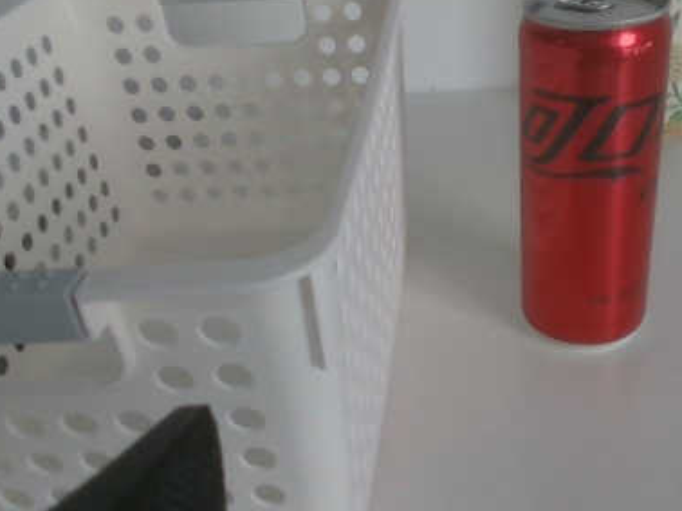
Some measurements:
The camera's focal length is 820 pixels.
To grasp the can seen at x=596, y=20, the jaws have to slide right.
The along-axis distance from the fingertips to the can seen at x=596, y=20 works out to 19.2 centimeters.
